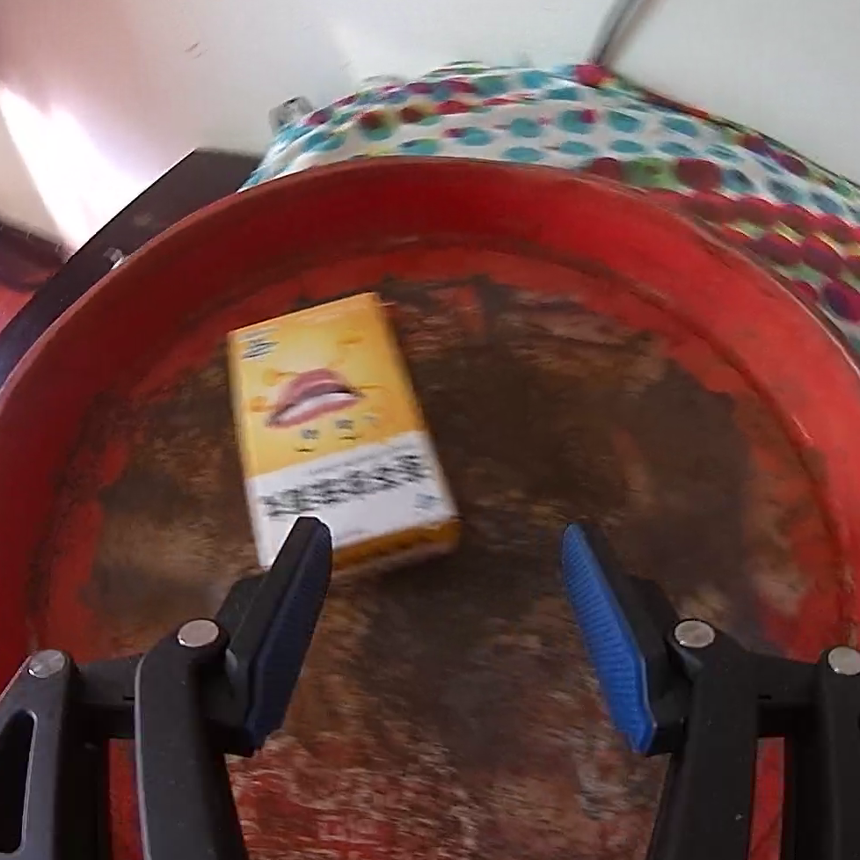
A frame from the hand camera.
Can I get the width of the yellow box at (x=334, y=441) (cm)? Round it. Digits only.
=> 5
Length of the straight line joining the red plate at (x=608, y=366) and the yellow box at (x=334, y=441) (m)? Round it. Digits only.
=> 0.11
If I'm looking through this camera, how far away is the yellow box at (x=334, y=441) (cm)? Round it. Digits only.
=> 15
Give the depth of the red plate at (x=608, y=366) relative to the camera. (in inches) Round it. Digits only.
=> 8
